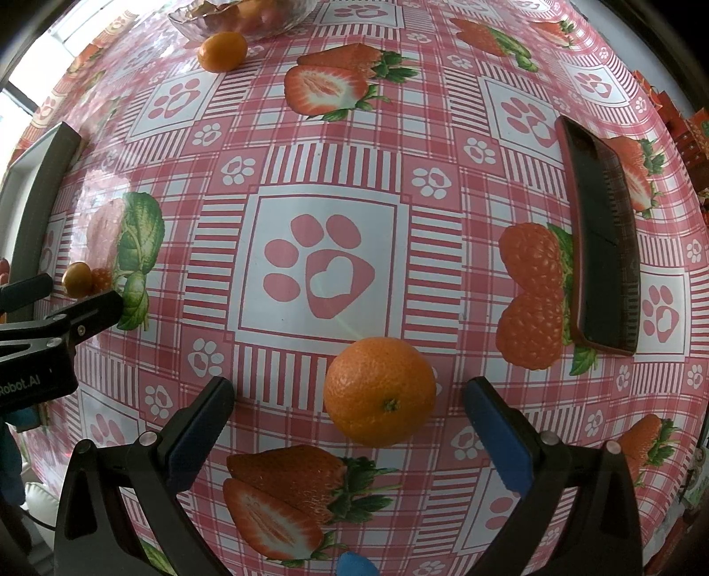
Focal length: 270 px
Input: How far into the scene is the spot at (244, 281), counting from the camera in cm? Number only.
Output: 11.9
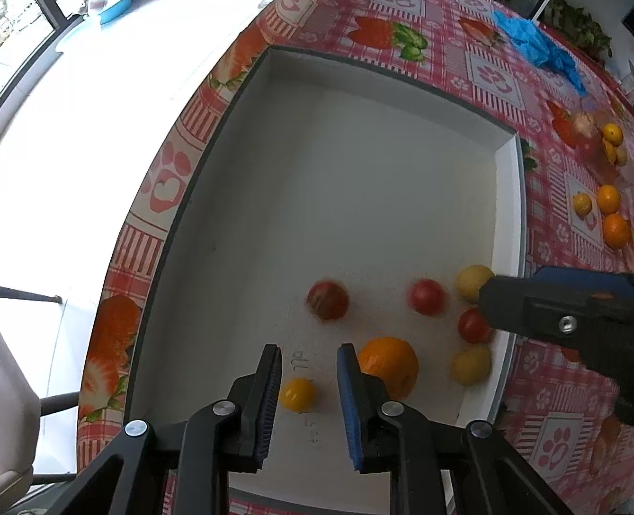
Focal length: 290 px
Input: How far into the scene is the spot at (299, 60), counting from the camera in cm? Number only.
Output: 18.9
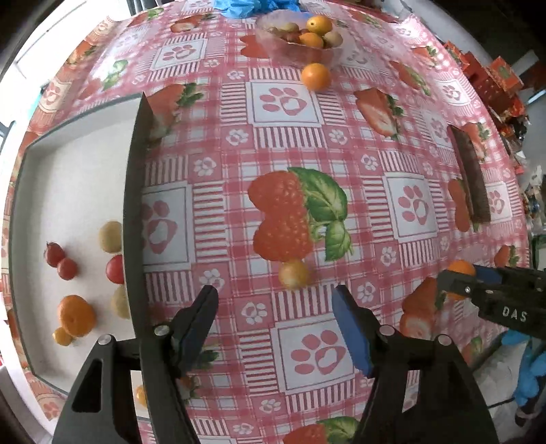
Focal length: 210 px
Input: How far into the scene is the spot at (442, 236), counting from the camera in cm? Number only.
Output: 19.4
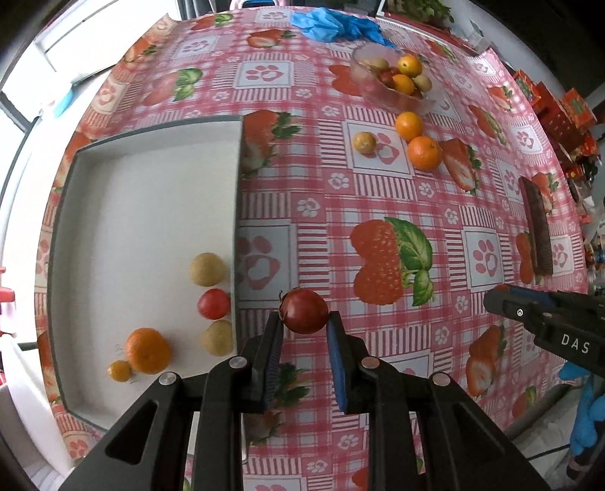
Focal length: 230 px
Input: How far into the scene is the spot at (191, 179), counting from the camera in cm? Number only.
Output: 19.1
